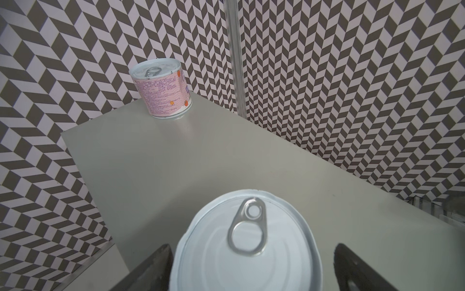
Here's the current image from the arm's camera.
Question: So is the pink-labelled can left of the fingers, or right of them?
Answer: left

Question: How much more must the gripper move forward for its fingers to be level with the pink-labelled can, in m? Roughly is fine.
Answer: 0.19 meters

